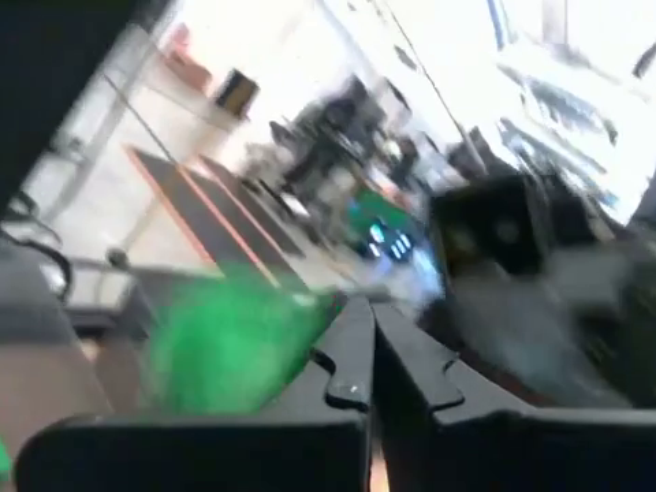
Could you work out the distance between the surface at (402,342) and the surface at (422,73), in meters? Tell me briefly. The Euclidean distance from the surface at (402,342) to the surface at (422,73) measures 4.549 meters.
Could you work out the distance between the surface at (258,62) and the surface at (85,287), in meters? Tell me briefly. The Euclidean distance from the surface at (258,62) to the surface at (85,287) measures 3.198 meters.
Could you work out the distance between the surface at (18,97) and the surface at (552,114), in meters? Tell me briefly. The Euclidean distance from the surface at (18,97) to the surface at (552,114) measures 4.037 meters.
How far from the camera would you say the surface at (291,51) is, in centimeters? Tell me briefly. The surface at (291,51) sits 420.8 centimeters from the camera.
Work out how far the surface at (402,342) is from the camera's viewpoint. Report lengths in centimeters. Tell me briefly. The estimated depth of the surface at (402,342) from the camera is 8.0 centimeters.
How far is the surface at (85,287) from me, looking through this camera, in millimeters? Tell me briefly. The range from the camera to the surface at (85,287) is 1727 millimeters.
